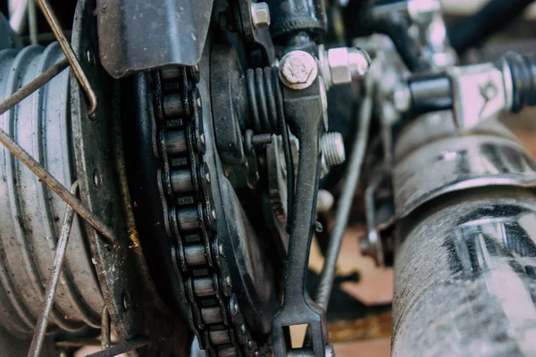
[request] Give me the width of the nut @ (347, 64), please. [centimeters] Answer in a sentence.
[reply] I'd put it at 1.4 cm.
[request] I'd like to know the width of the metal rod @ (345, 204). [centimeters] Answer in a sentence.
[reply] My estimate is 0.6 cm.
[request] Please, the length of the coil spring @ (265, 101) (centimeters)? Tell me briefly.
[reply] About 2.6 cm, I think.
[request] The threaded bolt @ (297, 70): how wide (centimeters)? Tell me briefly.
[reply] Looks like 1.5 cm.
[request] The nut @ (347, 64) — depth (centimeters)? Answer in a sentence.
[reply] It's 39.5 cm away.
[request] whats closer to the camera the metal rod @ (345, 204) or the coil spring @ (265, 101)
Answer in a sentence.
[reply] The coil spring is nearer the lens.
